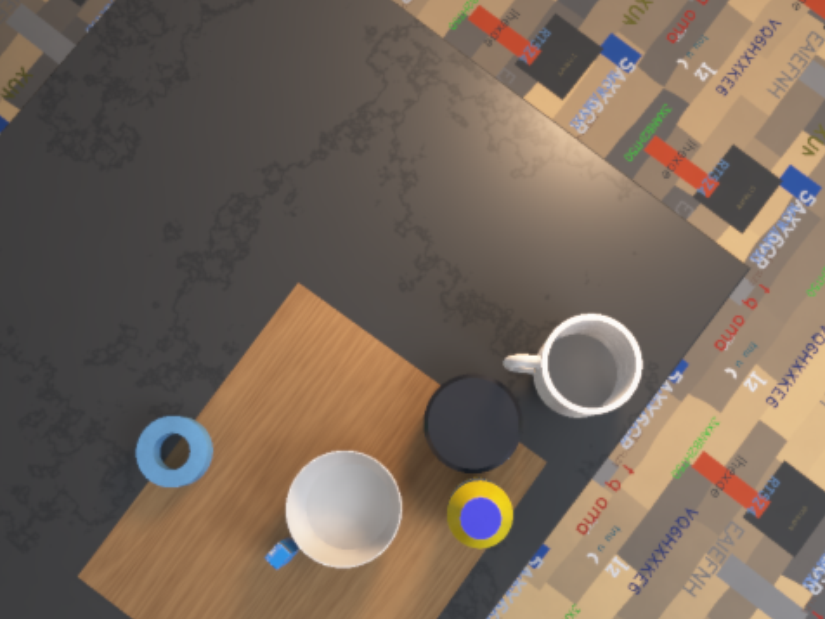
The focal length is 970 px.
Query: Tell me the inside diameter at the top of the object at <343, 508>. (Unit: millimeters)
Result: 94 mm.
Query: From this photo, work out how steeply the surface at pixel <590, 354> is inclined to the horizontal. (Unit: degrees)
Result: 0 deg.
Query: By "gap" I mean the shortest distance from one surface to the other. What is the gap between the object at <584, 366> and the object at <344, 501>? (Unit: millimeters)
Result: 131 mm.
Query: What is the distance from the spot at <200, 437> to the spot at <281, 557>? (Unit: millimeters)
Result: 130 mm.
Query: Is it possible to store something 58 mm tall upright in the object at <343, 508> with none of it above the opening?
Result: No.
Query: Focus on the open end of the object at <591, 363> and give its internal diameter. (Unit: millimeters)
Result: 70 mm.
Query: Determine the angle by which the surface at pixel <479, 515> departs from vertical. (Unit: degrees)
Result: 90 deg.
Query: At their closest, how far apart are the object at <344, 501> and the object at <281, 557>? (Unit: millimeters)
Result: 7 mm.
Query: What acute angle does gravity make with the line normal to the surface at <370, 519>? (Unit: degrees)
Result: 0 deg.
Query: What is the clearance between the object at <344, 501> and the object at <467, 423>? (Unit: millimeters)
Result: 39 mm.
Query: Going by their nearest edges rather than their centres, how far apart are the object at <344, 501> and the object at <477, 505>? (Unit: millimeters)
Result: 38 mm.
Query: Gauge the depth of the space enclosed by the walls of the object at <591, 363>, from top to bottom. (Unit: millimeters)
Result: 93 mm.
